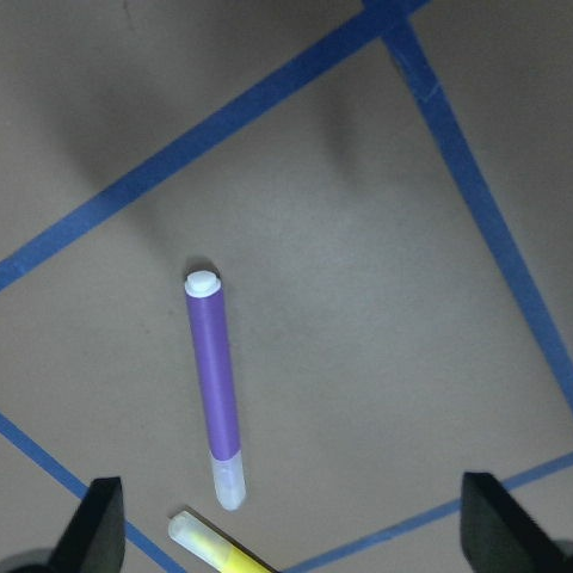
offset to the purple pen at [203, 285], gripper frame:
Left 3.0 cm; up 5.1 cm; forward 6.8 cm
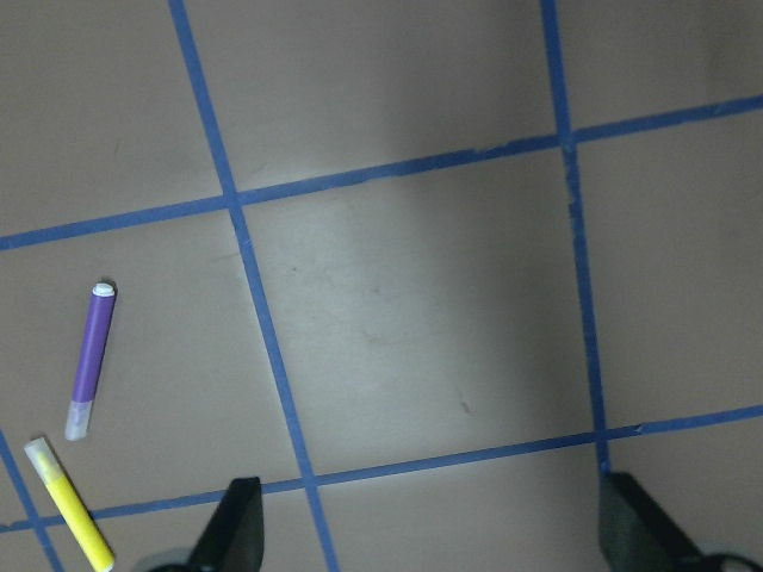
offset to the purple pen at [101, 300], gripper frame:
Left 22.2 cm; up 2.0 cm; forward 24.8 cm
